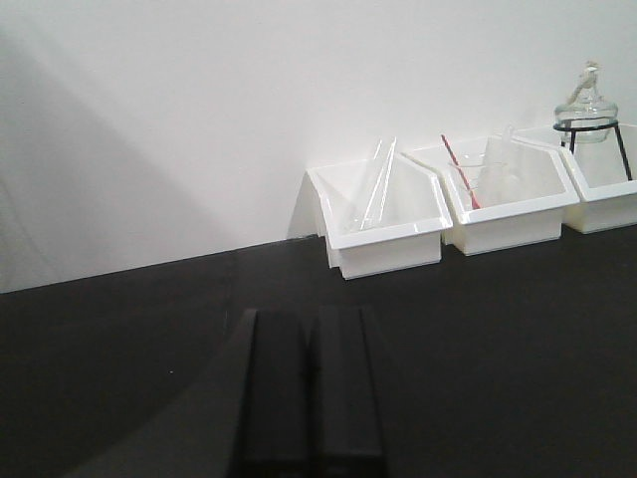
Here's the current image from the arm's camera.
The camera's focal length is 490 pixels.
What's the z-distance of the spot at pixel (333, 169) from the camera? around 815 millimetres
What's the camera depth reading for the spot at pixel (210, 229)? around 826 millimetres
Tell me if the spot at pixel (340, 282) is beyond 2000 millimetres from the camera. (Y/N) N
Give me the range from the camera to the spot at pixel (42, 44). around 724 millimetres
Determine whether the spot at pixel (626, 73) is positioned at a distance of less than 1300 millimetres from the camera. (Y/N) Y
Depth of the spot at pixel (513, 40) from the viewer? around 795 millimetres
